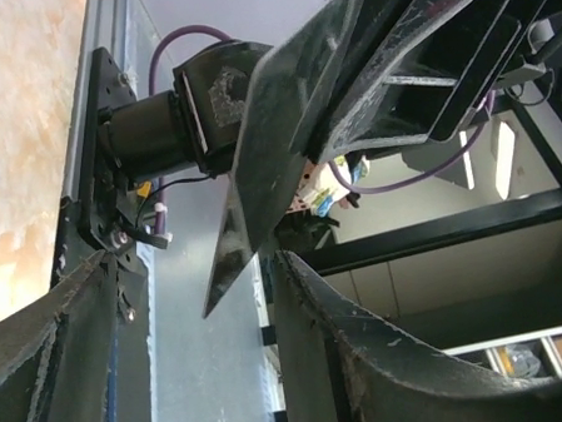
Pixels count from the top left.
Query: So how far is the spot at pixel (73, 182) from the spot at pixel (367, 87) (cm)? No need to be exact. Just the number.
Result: 25
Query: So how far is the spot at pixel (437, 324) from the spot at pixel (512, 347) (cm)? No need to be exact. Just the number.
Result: 77
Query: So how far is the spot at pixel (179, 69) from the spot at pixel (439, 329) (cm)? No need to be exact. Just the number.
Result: 439
